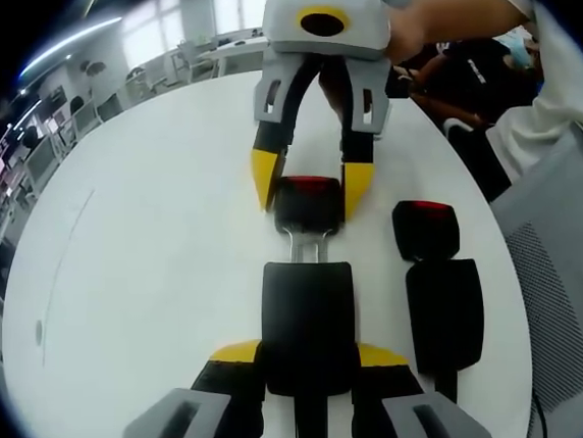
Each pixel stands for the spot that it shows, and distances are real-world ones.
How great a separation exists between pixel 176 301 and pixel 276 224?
9.8 cm

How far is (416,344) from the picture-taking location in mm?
102

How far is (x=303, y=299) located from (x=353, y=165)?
10.0cm

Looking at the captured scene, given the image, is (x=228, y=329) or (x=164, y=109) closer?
(x=228, y=329)

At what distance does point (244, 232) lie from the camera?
172mm

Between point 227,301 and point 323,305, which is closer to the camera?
point 323,305

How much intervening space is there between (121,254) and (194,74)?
2.226 metres

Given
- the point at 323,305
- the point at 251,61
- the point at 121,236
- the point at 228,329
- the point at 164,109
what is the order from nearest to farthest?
the point at 323,305
the point at 228,329
the point at 121,236
the point at 164,109
the point at 251,61

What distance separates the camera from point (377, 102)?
134mm

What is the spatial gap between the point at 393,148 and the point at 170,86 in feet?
9.882

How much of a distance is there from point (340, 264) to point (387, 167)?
0.152 metres

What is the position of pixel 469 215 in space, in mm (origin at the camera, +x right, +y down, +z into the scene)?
(187, -8, 173)

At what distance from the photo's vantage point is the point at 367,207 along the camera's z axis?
0.181m

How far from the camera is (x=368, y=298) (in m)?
0.134

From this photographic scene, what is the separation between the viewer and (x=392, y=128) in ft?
0.884

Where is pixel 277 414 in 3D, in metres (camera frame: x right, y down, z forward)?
(-0.011, 0.117, 0.092)

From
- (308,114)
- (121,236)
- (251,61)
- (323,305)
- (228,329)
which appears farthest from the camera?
(251,61)

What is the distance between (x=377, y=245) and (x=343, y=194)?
4.8 cm

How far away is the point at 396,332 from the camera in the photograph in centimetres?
11.8

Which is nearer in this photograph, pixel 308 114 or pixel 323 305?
pixel 323 305

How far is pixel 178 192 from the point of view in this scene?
20.6cm

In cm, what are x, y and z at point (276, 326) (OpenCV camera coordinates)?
(-0.8, 5.2, 9.6)

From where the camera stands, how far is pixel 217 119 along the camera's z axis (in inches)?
11.81
